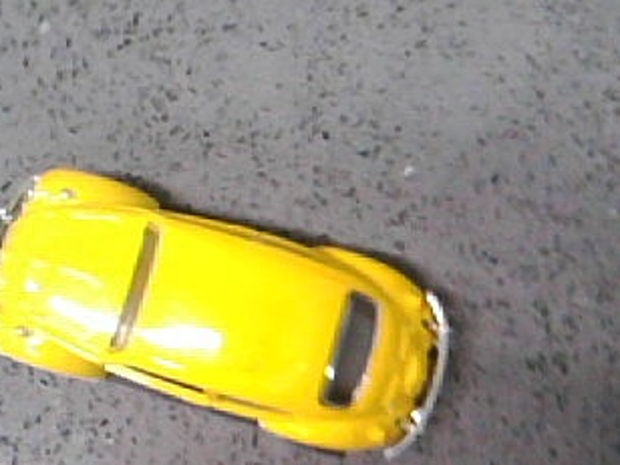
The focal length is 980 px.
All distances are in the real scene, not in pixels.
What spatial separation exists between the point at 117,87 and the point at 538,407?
0.445 ft

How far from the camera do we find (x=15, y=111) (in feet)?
0.85

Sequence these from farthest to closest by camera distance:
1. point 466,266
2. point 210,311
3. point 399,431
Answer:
1. point 466,266
2. point 399,431
3. point 210,311

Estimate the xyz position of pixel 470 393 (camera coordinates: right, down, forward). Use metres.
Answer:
(0.041, 0.041, 0.247)

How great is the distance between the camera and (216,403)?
0.724ft

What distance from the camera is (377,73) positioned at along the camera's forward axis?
0.26 meters

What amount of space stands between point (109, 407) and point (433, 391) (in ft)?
0.27

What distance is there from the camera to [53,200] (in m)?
0.23

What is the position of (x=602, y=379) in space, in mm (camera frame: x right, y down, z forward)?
(75, 37, 248)

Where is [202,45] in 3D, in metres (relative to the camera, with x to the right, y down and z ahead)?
(-0.028, -0.049, 0.262)

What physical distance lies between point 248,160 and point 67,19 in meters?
0.06

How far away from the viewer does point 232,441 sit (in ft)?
0.80

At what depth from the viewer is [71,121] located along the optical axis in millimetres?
258

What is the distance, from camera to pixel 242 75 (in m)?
0.26

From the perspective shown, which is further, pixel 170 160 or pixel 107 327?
pixel 170 160

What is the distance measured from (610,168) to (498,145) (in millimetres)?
30

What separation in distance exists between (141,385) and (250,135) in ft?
0.23

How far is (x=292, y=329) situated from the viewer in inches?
8.32

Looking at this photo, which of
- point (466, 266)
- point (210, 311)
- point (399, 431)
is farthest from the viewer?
point (466, 266)

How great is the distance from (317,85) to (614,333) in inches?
3.94

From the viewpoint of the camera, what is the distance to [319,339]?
212mm

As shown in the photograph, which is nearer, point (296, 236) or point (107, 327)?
point (107, 327)

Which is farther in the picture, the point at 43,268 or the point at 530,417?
the point at 530,417
